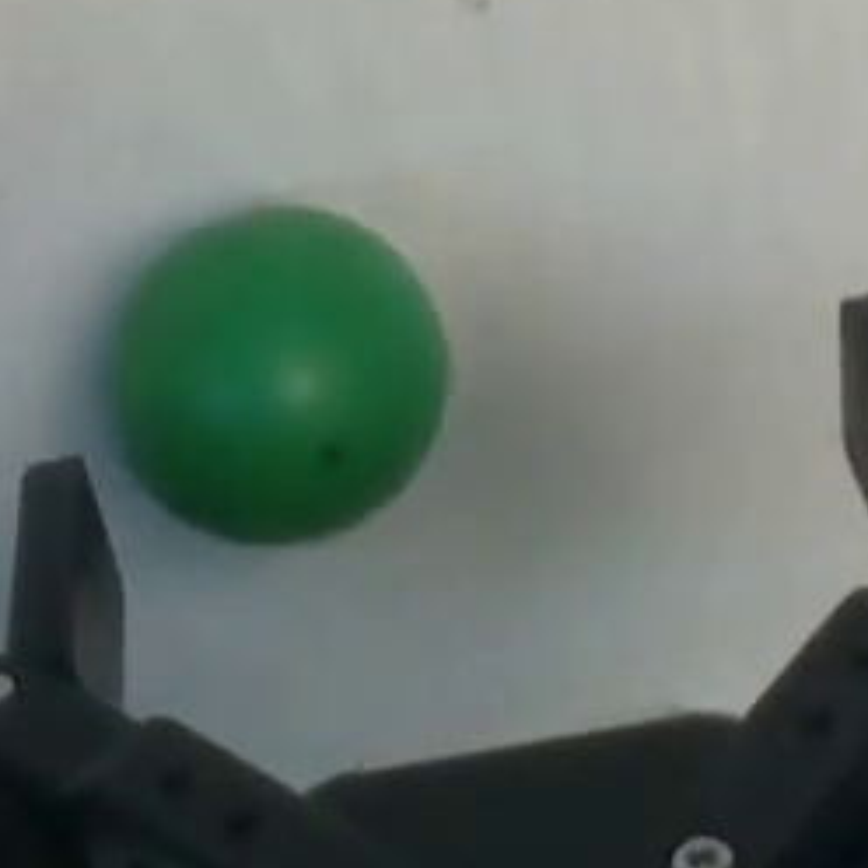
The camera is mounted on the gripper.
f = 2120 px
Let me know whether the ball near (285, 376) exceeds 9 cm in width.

No.

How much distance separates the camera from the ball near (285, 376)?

25.7 cm.

